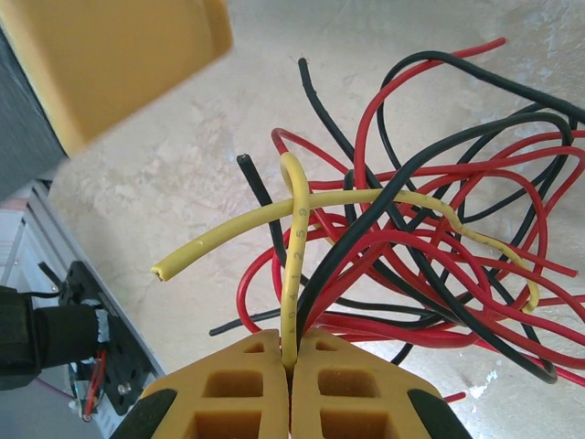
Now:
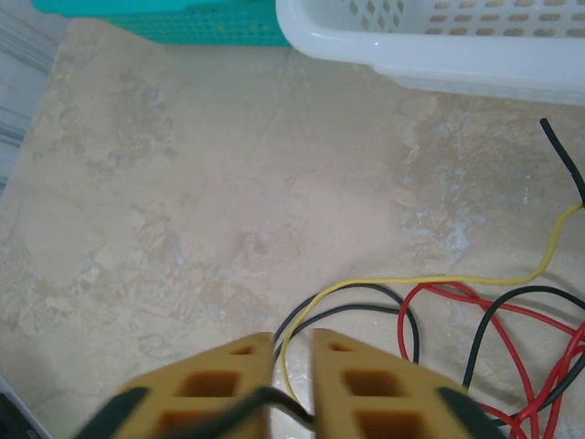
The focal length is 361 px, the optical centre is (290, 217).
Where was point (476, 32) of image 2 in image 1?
out of view
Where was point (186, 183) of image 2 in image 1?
[243, 80]
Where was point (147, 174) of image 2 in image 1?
[208, 70]
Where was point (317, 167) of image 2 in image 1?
[378, 65]
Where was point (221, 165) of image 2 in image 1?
[279, 62]
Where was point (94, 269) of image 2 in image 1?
[156, 161]
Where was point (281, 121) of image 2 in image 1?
[347, 13]
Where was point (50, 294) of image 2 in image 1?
[119, 182]
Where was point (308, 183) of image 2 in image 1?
[366, 82]
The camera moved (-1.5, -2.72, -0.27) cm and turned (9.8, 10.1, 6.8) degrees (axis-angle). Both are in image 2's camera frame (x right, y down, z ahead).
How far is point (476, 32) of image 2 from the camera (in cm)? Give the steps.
Match in image 1: out of view, so can't triangulate
Estimated depth ≈ 22.8 cm
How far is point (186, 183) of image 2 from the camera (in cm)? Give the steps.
Match in image 1: (243, 80)
Lens distortion: small
Without the rotation = (243, 80) rotated by (-9.8, -10.1, -6.8) degrees = (167, 153)
Disparity in y = 153 - 183 = -30 px
Pixels from centre = 153 - 217 = -64 px
Depth = (focal length * move down - pixels from centre * move ahead) / disparity = (361 * (-2.72) - (-64) * (-0.27)) / (-30) = (-981.92 - 17.28) / (-30) = -999.2 / (-30) = 33.3 cm
